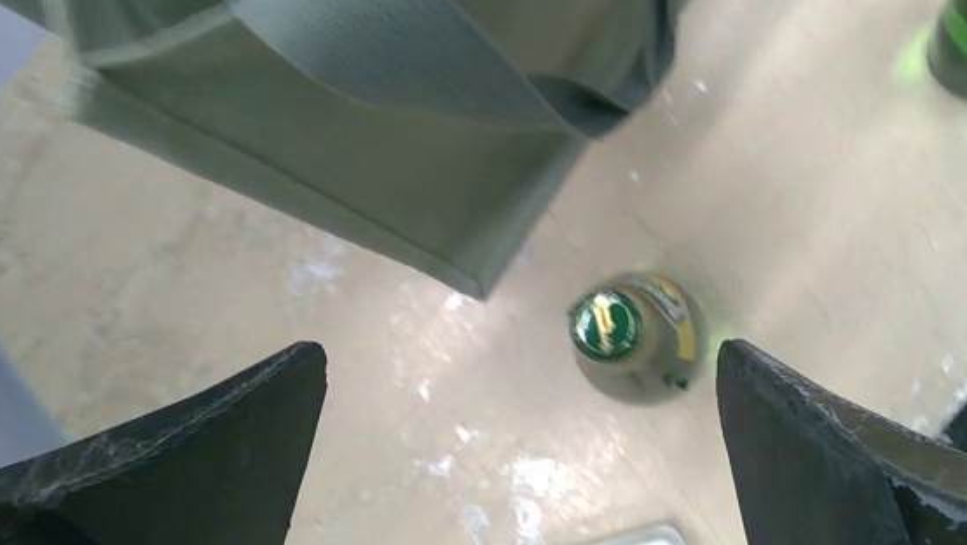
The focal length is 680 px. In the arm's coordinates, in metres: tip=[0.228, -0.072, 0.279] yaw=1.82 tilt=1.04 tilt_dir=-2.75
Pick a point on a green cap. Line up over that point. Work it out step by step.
Green cap: at (604, 317)
Going straight down, the gripper lands at: (592, 365)
Error right in the image: about 0.004 m
Error up in the image: about 0.016 m
Image right, in the arm's axes = (cos(yaw), sin(yaw)) = (cos(1.82), sin(1.82)) = (-0.247, 0.969)
Image up, in the arm's axes = (-sin(yaw), cos(yaw)) = (-0.969, -0.247)
Move = error right * image right + error up * image up = 0.004 * (-0.247, 0.969) + 0.016 * (-0.969, -0.247) = (-0.016, 0.000) m
New position = tip + move = (0.228, -0.072) + (-0.016, 0.000) = (0.212, -0.072) m
Distance to move = sqrt((-0.016)^2 + 0.000^2) = 0.016 m
Lined up before the move (within 0.02 m)? 0.016 < 0.02, so yes
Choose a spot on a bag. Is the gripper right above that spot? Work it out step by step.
Bag: at (395, 70)
Going straight down, the gripper lands at: (592, 365)
Error right in the image: about -0.038 m
Error up in the image: about 0.075 m
Image right, in the arm's axes = (cos(yaw), sin(yaw)) = (cos(1.82), sin(1.82)) = (-0.247, 0.969)
Image up, in the arm's axes = (-sin(yaw), cos(yaw)) = (-0.969, -0.247)
Move = error right * image right + error up * image up = -0.038 * (-0.247, 0.969) + 0.075 * (-0.969, -0.247) = (-0.063, -0.055) m
New position = tip + move = (0.228, -0.072) + (-0.063, -0.055) = (0.165, -0.127) m
Distance to move = sqrt((-0.063)^2 + (-0.055)^2) = 0.084 m
Lined up (within 0.02 m)? 0.084 >= 0.02, so no
